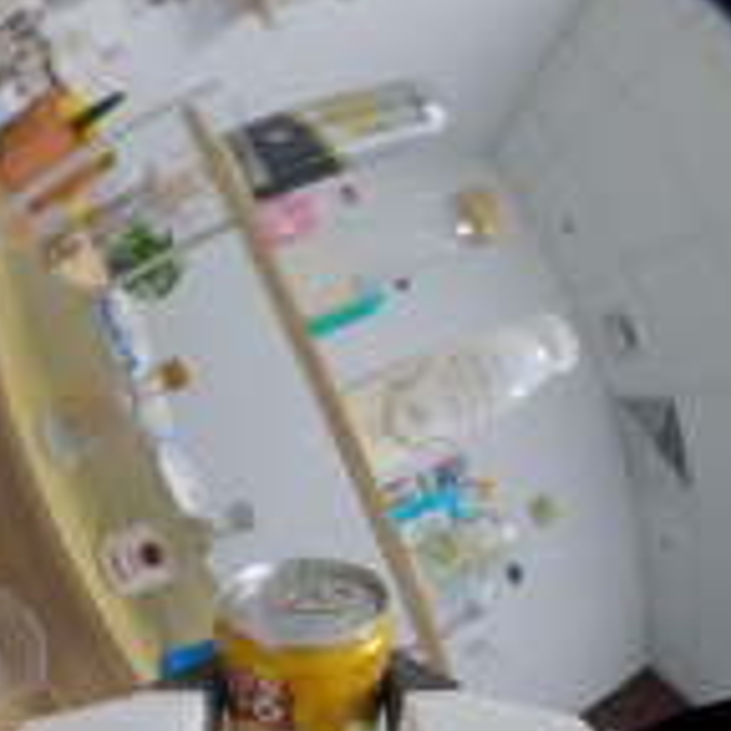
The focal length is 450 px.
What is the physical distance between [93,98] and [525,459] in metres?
2.252

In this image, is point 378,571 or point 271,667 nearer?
point 271,667

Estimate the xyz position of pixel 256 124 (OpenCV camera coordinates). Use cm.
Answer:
(-5.9, -15.1, 23.8)

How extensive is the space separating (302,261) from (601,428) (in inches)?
95.98

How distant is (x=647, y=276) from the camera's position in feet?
5.374

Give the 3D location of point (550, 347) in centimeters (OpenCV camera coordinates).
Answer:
(11.2, -1.4, 25.2)

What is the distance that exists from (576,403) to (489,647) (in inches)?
55.29

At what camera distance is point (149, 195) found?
4.544 feet

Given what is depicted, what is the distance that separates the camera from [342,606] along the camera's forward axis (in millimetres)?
96

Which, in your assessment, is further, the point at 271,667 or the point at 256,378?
the point at 256,378

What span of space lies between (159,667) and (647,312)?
7.008 ft

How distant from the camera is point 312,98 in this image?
4.401 ft

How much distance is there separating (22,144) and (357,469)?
2.472 feet

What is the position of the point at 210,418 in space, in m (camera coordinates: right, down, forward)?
(-0.720, 0.239, 1.975)

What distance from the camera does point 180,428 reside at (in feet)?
6.404

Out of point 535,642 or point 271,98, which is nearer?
point 271,98

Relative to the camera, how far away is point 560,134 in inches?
67.08

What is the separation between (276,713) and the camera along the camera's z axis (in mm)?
82

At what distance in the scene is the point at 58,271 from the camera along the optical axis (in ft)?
1.888

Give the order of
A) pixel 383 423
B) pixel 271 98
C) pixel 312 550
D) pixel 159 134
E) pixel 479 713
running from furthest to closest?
pixel 312 550 > pixel 271 98 > pixel 159 134 > pixel 383 423 > pixel 479 713

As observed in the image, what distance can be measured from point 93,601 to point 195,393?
1.907 m

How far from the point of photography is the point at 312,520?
198.1 cm

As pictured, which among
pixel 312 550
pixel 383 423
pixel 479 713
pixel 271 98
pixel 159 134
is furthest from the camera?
pixel 312 550
